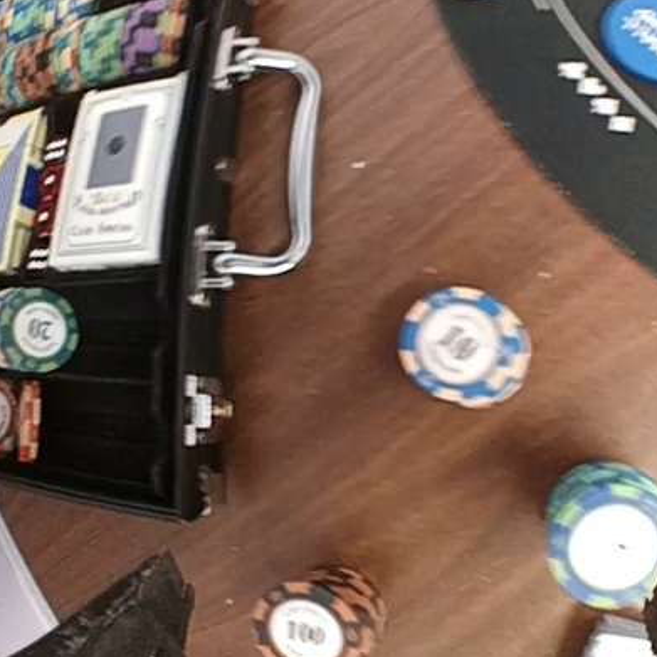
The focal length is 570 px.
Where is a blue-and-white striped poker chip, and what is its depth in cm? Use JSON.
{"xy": [466, 346], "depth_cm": 19.7}
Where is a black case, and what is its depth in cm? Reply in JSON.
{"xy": [133, 410], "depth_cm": 23.1}
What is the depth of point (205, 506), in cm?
21.0
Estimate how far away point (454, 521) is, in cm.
20.8
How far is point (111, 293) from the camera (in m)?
0.236
